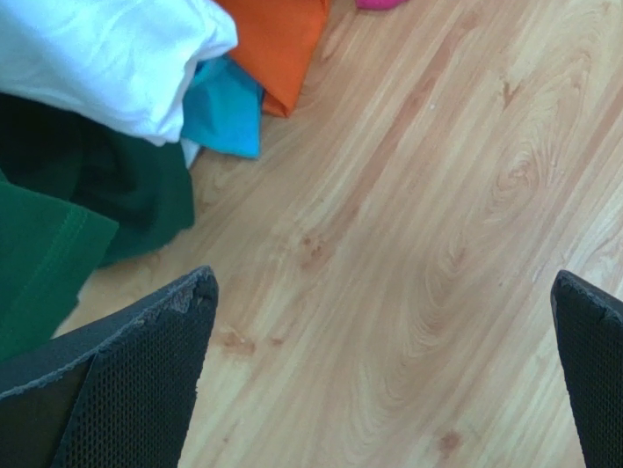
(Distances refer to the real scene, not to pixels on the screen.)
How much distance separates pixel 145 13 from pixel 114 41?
16mm

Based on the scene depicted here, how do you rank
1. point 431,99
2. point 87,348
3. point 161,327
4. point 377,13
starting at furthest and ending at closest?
point 377,13 → point 431,99 → point 161,327 → point 87,348

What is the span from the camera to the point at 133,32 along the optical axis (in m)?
0.228

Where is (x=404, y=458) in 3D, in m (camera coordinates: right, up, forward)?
(0.064, -0.152, 0.387)

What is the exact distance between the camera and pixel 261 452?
0.415 meters

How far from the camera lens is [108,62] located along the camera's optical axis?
0.758ft

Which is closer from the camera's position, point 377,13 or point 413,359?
point 413,359

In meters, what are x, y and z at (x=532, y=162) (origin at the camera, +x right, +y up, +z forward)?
(0.166, 0.054, 0.411)

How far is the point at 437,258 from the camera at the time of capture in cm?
41.4

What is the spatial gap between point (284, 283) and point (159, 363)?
1.070 ft

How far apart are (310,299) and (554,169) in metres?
0.207

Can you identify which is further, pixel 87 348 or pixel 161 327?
pixel 161 327

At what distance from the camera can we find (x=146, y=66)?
24.0cm

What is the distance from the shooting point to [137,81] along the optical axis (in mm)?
243

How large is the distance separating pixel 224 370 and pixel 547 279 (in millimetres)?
245

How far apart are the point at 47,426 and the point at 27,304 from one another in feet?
0.561

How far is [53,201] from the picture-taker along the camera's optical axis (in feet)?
0.756

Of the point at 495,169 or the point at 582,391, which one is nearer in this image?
the point at 582,391

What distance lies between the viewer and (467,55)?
1.470ft

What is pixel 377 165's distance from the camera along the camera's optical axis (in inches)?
17.54

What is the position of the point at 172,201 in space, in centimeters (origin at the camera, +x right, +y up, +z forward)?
(-10.1, 2.4, 43.9)

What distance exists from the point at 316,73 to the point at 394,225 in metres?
0.151

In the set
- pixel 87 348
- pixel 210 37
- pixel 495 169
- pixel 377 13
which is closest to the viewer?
pixel 87 348
